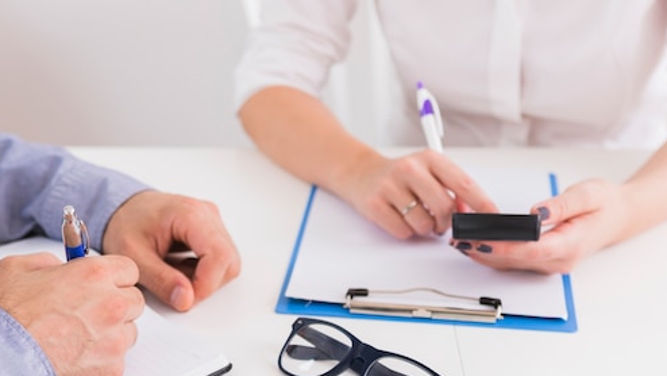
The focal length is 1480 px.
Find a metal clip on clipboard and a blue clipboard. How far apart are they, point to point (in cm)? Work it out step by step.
Metal clip on clipboard: pixel (423, 310), depth ~ 108.4 cm
Blue clipboard: pixel (346, 313), depth ~ 109.4 cm
Gap in the image plane ~ 5.6 cm
Depth gap = 109.4 - 108.4 = 1.0 cm
Distance = sqrt(gap in the image plane**2 + depth gap**2) = sqrt(5.6**2 + 1.0**2) = 5.7 cm
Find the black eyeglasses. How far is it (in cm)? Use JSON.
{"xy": [376, 371], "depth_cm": 100.9}
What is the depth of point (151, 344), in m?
1.032
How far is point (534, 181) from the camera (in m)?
1.285
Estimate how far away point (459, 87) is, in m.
1.453
